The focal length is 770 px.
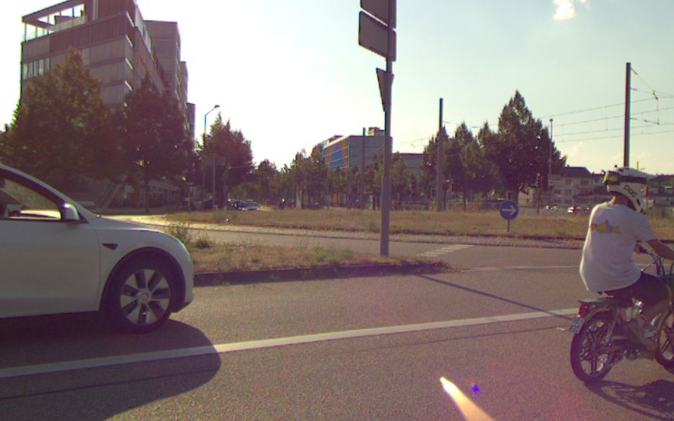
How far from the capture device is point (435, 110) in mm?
58369

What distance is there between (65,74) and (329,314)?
59811 mm

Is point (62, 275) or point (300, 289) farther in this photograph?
point (300, 289)

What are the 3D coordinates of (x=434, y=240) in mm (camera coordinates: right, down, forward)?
(2465, 744, 19602)

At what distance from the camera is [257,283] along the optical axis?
10.7m

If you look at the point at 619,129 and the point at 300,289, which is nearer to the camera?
the point at 300,289

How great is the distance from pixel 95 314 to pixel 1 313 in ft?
2.78

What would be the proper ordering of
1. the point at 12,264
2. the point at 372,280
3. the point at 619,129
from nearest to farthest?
the point at 12,264
the point at 372,280
the point at 619,129

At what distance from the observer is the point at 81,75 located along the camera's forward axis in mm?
65766

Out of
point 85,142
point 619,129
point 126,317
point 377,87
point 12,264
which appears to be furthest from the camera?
point 85,142

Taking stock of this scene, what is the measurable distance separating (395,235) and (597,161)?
52.3ft

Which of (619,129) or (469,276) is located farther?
(619,129)

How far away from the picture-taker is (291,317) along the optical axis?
26.7ft

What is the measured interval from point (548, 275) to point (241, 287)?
17.0 ft

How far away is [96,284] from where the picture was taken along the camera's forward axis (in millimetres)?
7113

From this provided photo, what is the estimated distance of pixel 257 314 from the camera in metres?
8.19

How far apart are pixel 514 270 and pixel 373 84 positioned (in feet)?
13.4

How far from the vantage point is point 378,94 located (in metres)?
14.2

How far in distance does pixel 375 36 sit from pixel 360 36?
71 cm

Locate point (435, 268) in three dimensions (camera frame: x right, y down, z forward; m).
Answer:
(1.68, 0.95, 13.21)

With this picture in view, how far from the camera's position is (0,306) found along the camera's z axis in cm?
651

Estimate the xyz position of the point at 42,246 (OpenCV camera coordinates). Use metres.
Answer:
(-2.58, 0.30, 6.70)

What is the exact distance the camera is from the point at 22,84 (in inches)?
2545
